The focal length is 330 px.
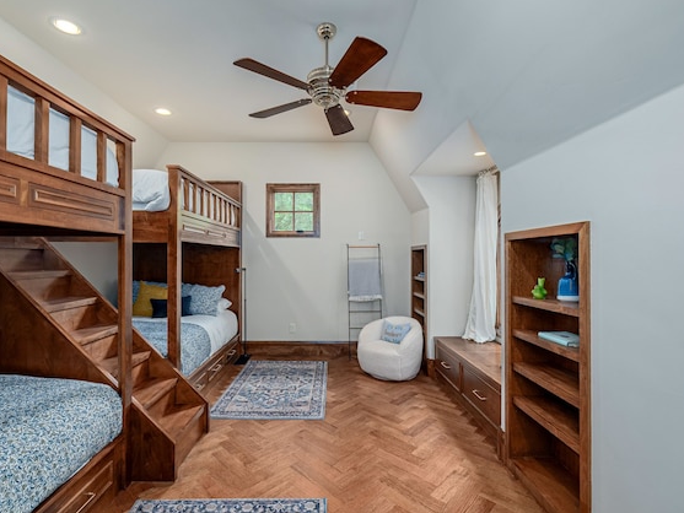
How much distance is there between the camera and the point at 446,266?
12.5ft

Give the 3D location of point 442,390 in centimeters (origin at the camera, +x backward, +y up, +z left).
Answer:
(-343, -137, -102)

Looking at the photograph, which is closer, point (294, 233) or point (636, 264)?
point (636, 264)

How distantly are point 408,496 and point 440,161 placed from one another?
272 cm

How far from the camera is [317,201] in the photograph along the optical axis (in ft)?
15.1

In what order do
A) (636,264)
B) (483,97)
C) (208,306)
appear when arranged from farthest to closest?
(208,306)
(483,97)
(636,264)

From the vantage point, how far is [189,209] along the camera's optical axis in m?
2.87

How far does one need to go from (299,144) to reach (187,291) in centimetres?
244

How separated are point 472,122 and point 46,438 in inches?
111

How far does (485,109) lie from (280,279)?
10.8 feet

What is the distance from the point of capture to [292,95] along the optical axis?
3203 mm

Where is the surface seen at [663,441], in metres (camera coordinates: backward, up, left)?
(-1.21, -0.65, -1.12)

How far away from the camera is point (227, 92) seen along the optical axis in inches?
124

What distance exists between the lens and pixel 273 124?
3916mm

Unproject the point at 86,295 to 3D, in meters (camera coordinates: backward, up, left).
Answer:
(-2.43, -0.29, 1.94)

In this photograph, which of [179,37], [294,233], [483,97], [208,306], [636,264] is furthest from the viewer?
[294,233]

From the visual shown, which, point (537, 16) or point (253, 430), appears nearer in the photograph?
point (537, 16)

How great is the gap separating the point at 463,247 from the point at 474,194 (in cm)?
61

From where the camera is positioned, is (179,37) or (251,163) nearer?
(179,37)

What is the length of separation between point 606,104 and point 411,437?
2.33 m

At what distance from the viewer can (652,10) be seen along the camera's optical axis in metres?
1.05

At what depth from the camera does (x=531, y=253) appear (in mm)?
2217

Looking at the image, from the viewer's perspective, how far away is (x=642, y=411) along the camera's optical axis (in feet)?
4.23
